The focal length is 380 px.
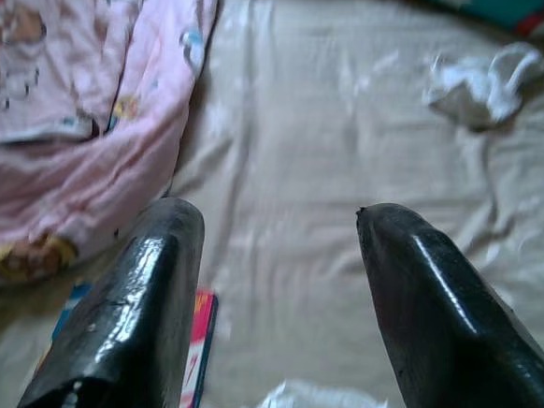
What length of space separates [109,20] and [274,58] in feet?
1.11

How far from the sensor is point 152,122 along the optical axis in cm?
49.2

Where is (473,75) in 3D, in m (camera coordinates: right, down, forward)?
(0.313, -0.200, 0.572)

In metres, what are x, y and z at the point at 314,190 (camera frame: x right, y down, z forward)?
(0.054, -0.017, 0.478)

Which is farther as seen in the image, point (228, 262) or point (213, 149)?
point (213, 149)

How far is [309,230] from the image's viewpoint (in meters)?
0.44

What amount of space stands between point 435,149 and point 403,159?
5.1 centimetres

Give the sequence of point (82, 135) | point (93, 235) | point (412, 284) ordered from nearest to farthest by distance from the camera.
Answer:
point (412, 284)
point (93, 235)
point (82, 135)

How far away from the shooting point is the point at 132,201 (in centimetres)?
43.6

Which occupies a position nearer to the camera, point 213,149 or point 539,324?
point 539,324

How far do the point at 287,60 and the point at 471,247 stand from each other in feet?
1.42

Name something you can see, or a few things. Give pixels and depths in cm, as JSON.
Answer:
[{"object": "book", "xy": [196, 357], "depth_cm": 34.2}]

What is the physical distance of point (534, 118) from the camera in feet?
1.77

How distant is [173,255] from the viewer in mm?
68

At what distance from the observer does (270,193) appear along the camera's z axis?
1.566 feet

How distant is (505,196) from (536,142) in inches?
4.83

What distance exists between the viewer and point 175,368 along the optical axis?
69 millimetres

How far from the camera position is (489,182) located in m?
0.47
